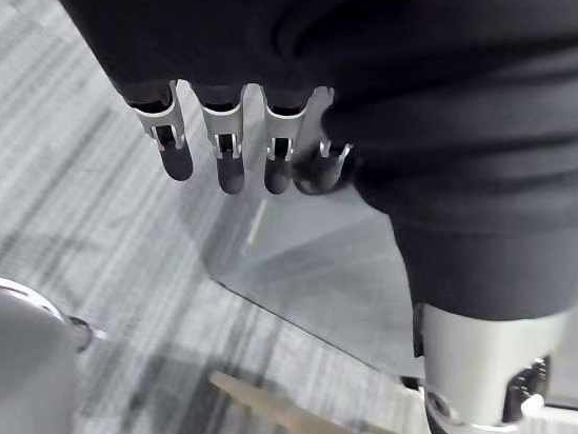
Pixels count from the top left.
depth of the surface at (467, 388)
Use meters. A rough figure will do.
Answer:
0.09m
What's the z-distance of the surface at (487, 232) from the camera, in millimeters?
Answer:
63mm
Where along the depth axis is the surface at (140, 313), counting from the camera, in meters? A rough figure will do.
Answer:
0.55m
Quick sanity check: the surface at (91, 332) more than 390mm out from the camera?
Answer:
yes
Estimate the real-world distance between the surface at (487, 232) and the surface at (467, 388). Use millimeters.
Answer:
58mm
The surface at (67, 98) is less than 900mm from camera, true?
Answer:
yes
